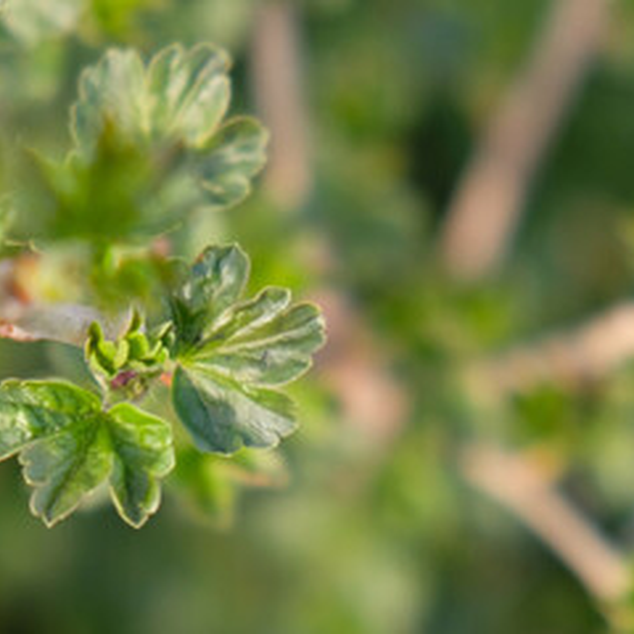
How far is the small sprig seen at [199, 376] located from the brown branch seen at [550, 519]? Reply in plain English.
Close to 12.3 centimetres.
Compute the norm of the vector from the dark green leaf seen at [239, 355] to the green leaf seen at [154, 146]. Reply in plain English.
It comes to 2.7 centimetres.
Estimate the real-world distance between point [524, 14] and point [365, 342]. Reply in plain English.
Approximately 7.0 centimetres.
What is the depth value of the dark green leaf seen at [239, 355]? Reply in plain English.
Approximately 21.0 centimetres.
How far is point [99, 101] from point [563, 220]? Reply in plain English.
Around 19.4 centimetres, point to point.
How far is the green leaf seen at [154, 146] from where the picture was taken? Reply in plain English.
Its depth is about 22.6 centimetres.
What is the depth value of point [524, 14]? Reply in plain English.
It's about 36.1 centimetres away.
